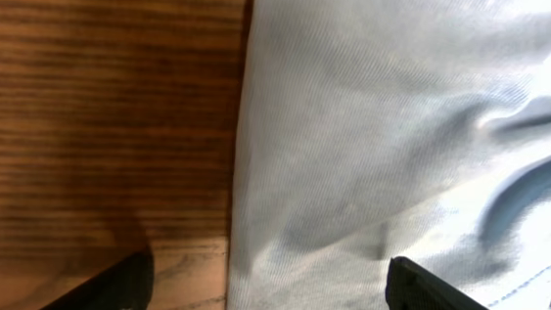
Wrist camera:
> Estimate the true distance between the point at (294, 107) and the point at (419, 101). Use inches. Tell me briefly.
The actual distance between the point at (294, 107) and the point at (419, 101) is close to 1.4in.
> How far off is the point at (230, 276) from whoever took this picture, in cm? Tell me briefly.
From the viewpoint of this photo, the point at (230, 276) is 10.0cm away.
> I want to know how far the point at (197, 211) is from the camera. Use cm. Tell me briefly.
The point at (197, 211) has a depth from the camera of 9.1cm.
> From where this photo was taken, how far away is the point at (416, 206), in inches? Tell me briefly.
The distance from the camera to the point at (416, 206) is 3.8in.
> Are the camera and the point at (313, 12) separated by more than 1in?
yes
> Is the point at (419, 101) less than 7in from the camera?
yes
